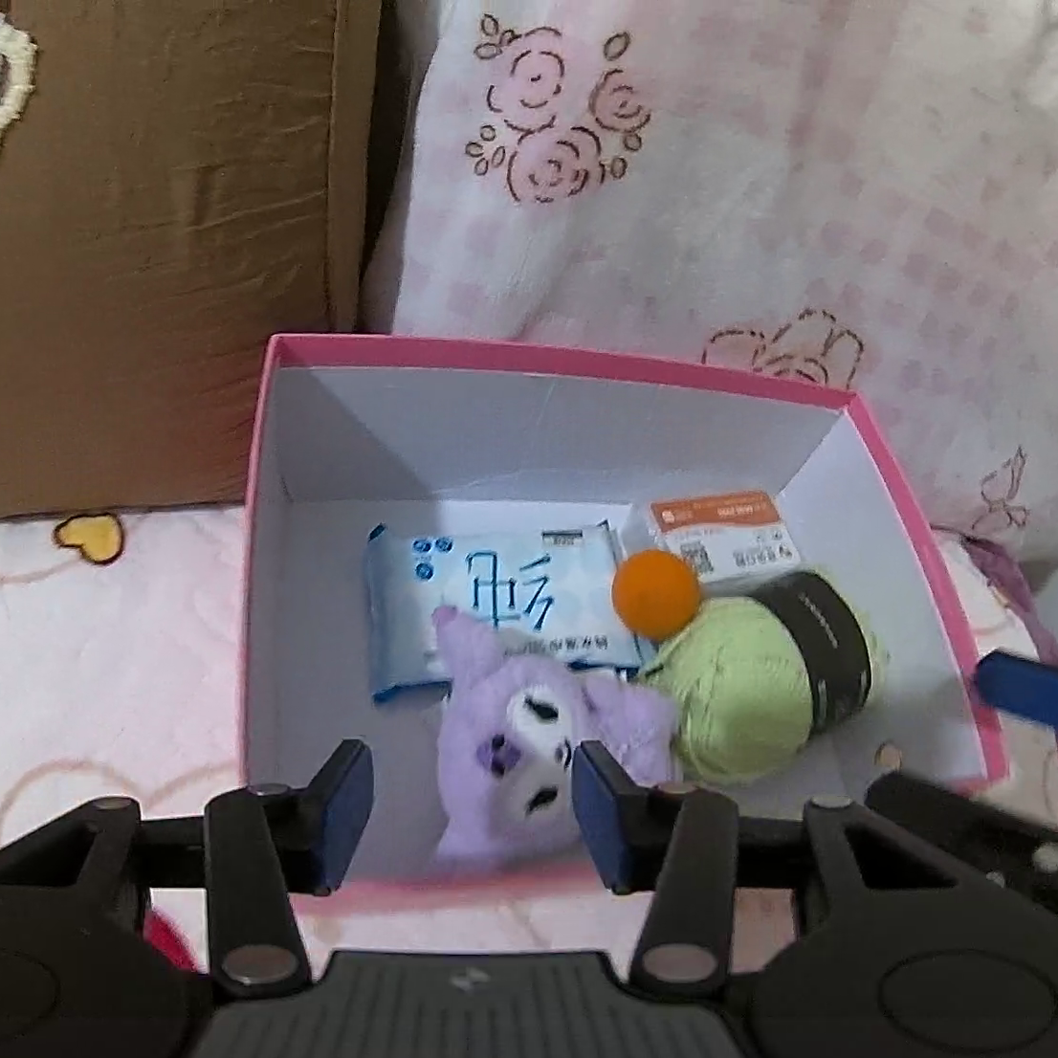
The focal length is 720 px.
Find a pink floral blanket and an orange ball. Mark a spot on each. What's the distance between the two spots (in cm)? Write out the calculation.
Pink floral blanket: pixel (793, 191), depth ≈ 24.5 cm
Orange ball: pixel (654, 593), depth ≈ 29.6 cm
Gap in the image plane ≈ 18.0 cm
Depth gap = 29.6 − 24.5 = 5.1 cm
Total distance = √(gap in the image plane² + depth gap²) = √(18.0² + 5.1²) = 18.7 cm
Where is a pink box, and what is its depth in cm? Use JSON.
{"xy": [927, 564], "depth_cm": 27.5}
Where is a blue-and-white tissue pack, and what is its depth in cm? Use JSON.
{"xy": [487, 593], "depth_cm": 31.9}
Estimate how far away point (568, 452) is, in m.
0.340
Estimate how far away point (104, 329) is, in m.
0.239
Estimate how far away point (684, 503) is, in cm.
35.3
